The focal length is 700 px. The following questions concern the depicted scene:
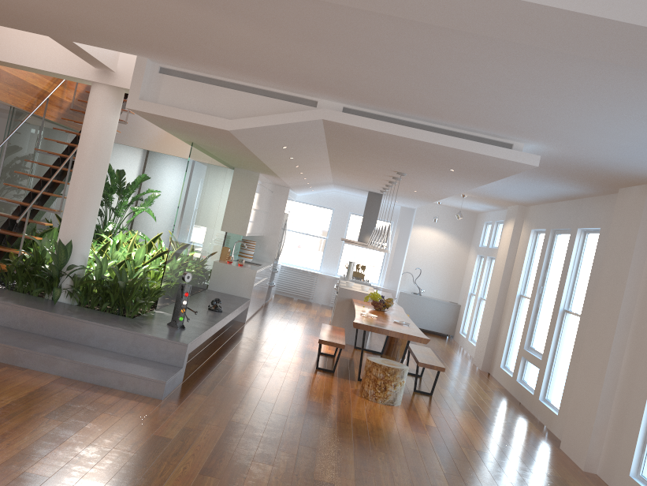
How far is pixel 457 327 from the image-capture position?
47.6ft

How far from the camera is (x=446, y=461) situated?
19.0 feet

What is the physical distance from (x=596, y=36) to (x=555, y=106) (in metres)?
1.61

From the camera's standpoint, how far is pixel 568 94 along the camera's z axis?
4004 mm

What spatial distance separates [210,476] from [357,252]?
1159 cm

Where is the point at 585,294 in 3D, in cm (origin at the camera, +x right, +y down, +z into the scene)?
(289, 57, 772)

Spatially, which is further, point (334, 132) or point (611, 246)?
point (611, 246)

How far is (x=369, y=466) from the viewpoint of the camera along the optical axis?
5.21m

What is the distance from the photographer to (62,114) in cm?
966

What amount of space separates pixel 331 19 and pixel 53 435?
3.06m

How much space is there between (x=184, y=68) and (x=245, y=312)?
5.41m

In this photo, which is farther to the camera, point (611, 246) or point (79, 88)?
point (79, 88)

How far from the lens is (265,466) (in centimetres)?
472

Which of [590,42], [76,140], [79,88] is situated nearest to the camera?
[590,42]

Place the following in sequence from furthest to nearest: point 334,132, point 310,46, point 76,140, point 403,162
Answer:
point 76,140
point 403,162
point 334,132
point 310,46

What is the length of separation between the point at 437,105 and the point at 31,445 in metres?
3.51

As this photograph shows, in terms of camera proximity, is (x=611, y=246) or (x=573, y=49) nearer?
(x=573, y=49)

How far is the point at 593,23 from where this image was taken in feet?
8.65

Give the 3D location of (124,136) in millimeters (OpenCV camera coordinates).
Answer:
(-3208, -1718, 11213)

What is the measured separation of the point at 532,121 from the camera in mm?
4929

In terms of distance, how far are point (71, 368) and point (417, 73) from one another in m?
3.64

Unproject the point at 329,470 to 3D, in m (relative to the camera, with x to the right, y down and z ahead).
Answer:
(0.04, 1.60, 4.93)

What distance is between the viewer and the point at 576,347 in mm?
7649
